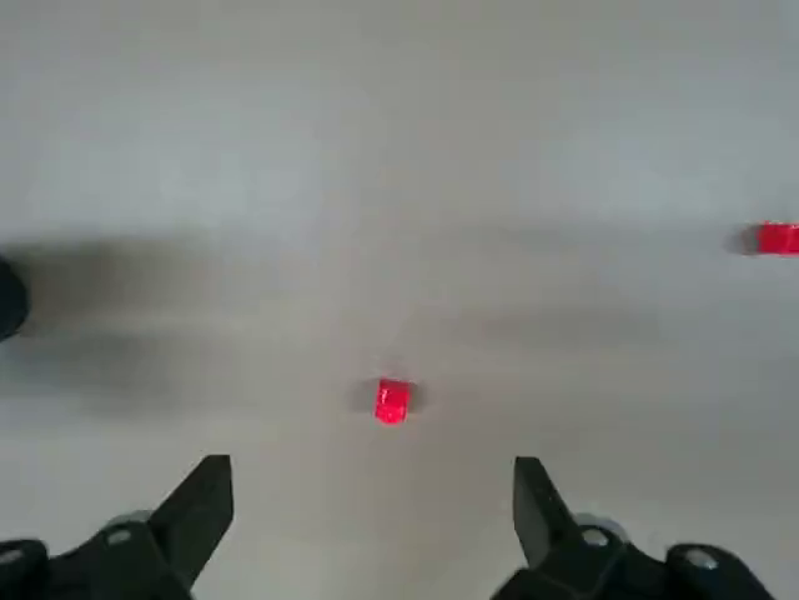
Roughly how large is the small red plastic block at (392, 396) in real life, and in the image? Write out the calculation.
Physical size ≈ 4.7 cm
Edges: (389, 424), (395, 380)
Apparent size = √((395 - 389)² + (424 - 380)²) = 44 px
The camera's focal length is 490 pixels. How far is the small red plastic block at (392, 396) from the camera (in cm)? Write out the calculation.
Depth = focal length × physical size / apparent size = 490 × 4.7 / 44 = 52.3 cm
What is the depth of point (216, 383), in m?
0.523
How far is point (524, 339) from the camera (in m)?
0.517
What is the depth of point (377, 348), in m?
0.520
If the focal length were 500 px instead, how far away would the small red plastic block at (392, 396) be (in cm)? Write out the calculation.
Depth = focal length × physical size / apparent size = 500 × 4.7 / 44 = 53.4 cm
